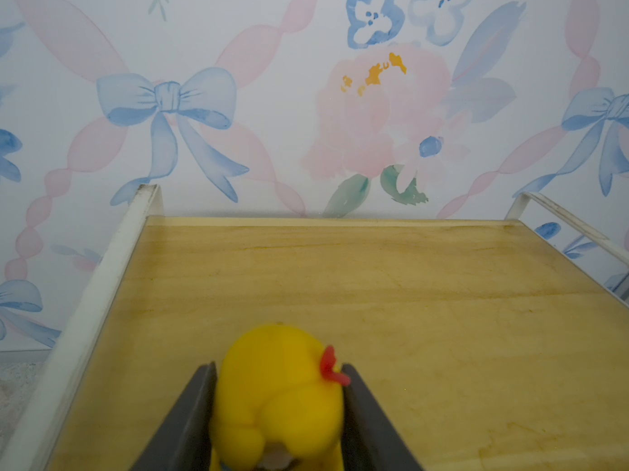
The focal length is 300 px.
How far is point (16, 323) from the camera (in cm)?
45.4
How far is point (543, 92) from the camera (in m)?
0.37
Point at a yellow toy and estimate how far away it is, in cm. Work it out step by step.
Location: (278, 402)
Endpoints: (214, 397), (343, 397)
Size in pixels = 343 - 214 = 129 px
True size: about 3.3 cm
Depth = focal length * true size / size in pixels = 300 * 3.3 / 129 = 7.7 cm
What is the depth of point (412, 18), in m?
0.32
